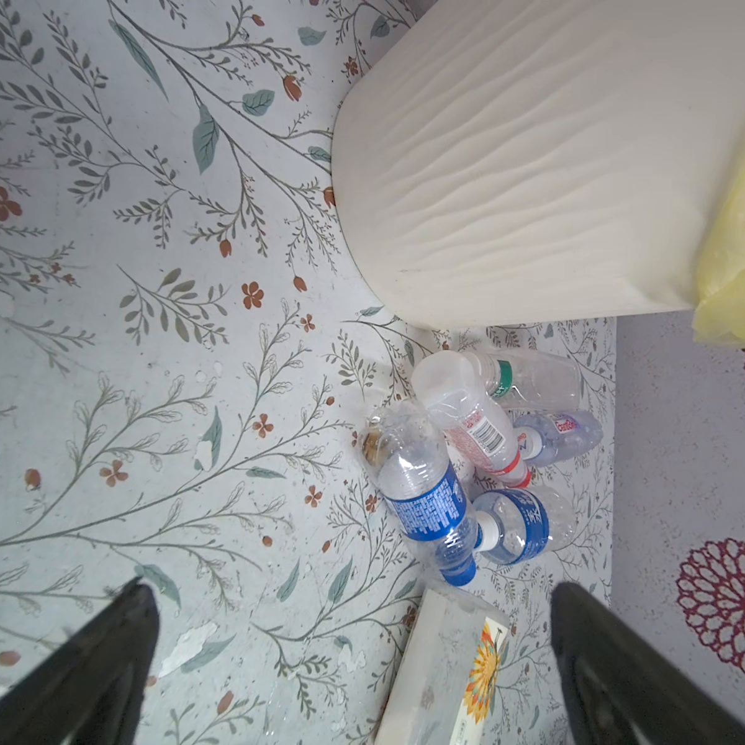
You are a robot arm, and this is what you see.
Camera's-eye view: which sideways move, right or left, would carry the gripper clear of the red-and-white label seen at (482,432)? left
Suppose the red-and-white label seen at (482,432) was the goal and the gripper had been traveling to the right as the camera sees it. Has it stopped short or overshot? stopped short
